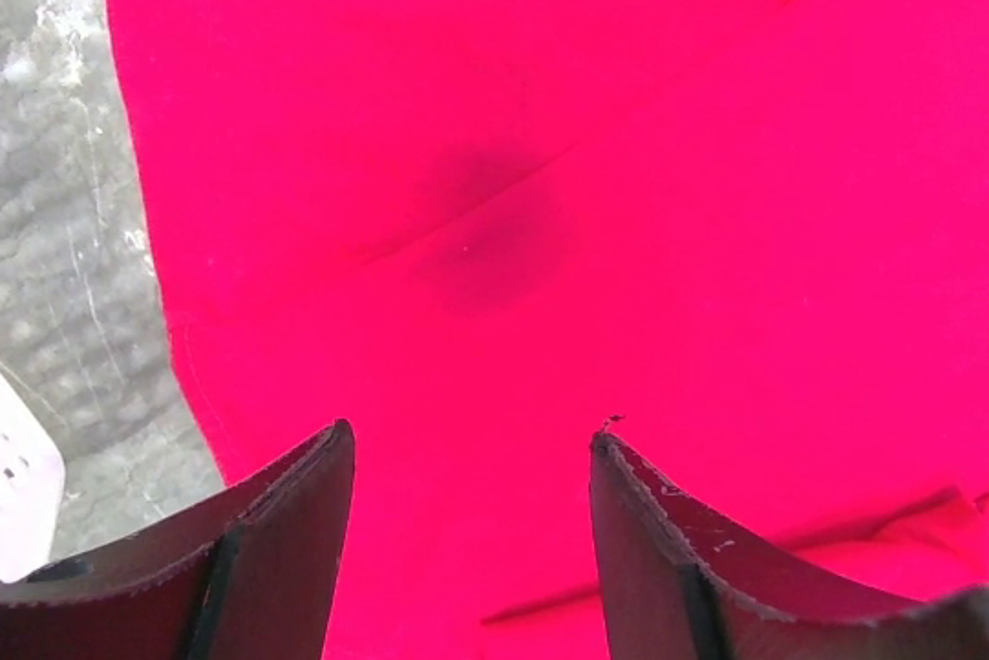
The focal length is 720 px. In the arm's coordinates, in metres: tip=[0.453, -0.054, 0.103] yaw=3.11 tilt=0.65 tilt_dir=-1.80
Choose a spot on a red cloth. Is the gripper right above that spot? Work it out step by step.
Red cloth: at (498, 183)
Spot straight below the gripper: (444, 353)
Error right in the image ≈ 0.016 m
Error up in the image ≈ 0.054 m
Image right, in the arm's axes = (cos(yaw), sin(yaw)) = (cos(3.11), sin(3.11)) = (-1.000, 0.032)
Image up, in the arm's axes = (-sin(yaw), cos(yaw)) = (-0.032, -1.000)
Move = error right × image right + error up × image up = 0.016 × (-1.000, 0.032) + 0.054 × (-0.032, -1.000) = (-0.018, -0.053) m
Target = tip + move = (0.453, -0.054) + (-0.018, -0.053) = (0.435, -0.107) m
Length of the move = √((-0.018)² + (-0.053)²) = 0.056 m
Lined up (within 0.02 m)? 0.056 ≥ 0.02, so no
